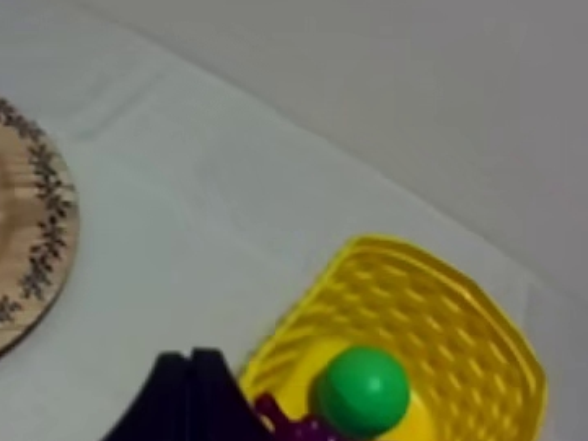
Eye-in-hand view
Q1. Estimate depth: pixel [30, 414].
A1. 34.4 centimeters

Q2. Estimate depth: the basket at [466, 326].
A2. 44.7 centimeters

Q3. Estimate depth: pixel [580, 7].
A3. 53.6 centimeters

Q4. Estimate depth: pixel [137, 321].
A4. 42.1 centimeters

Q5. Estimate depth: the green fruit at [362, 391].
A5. 39.7 centimeters

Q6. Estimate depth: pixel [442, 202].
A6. 66.6 centimeters

